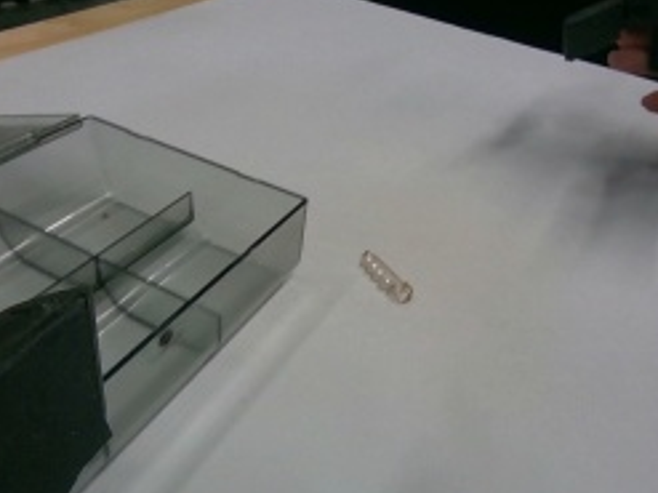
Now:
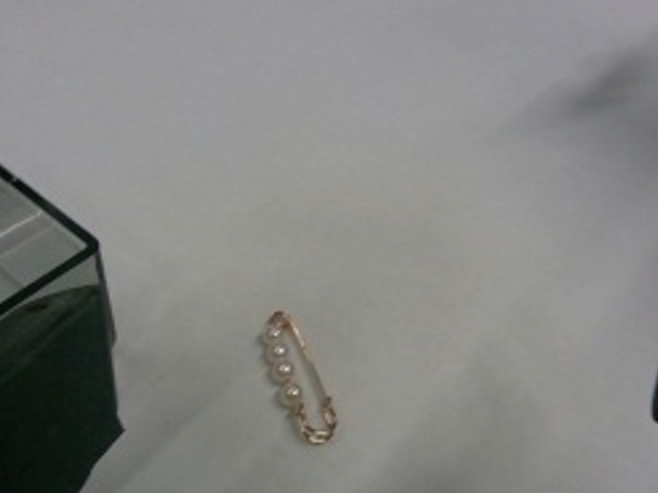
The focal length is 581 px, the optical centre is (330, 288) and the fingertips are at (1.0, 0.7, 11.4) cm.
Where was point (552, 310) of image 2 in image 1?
[509, 242]
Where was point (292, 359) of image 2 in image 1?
[381, 270]
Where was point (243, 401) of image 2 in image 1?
[362, 289]
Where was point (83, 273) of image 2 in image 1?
[297, 217]
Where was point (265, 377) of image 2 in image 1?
[369, 278]
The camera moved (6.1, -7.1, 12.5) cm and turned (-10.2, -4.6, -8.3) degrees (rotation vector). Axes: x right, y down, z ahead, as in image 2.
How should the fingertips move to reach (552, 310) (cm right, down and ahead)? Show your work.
In image 1: (509, 242)
Lens distortion: small
Without the rotation = (509, 242) rotated by (10.2, 4.6, 8.3) degrees = (580, 164)
Parallax in y = 164 − 310 = -146 px
Pixels from centre = 164 − 288 = -124 px
Depth = (focal length × move down − pixels from centre × move ahead) ÷ parallax = (581 × (-7.1) − (-124) × 12.5) ÷ (-146) = (-4125.1 − (-1550)) ÷ (-146) = -2575.1 ÷ (-146) = 17.6 cm
Right of the camera = (x − centre x) × depth ÷ focal length = (552 − 330) × 17.6 ÷ 581 = 6.7 cm
Down from the camera = (y − centre y) × depth ÷ focal length = (310 − 288) × 17.6 ÷ 581 = 0.7 cm
From the fingertips = (right, down, depth) − fingertips = (6.7, 0.7, 17.6) − (1.0, 0.7, 11.4) = (5.7, 0.0, 6.2) cm
If I closed now, would that point be between the fingertips? no
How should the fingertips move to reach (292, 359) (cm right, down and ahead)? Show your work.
In image 1: (381, 270)
Lens distortion: small
Without the rotation = (381, 270) rotated by (10.2, 4.6, 8.3) degrees = (440, 176)
Parallax in y = 176 − 359 = -183 px
Pixels from centre = 176 − 288 = -112 px
Depth = (focal length × move down − pixels from centre × move ahead) ÷ parallax = (581 × (-7.1) − (-112) × 12.5) ÷ (-183) = (-4125.1 − (-1400)) ÷ (-183) = -2725.1 ÷ (-183) = 14.9 cm
Right of the camera = (x − centre x) × depth ÷ focal length = (292 − 330) × 14.9 ÷ 581 = -1.0 cm
Down from the camera = (y − centre y) × depth ÷ focal length = (359 − 288) × 14.9 ÷ 581 = 1.8 cm
From the fingertips = (right, down, depth) − fingertips = (-1.0, 1.8, 14.9) − (1.0, 0.7, 11.4) = (-2.0, 1.1, 3.5) cm
If I closed now, would that point be between the fingertips? no
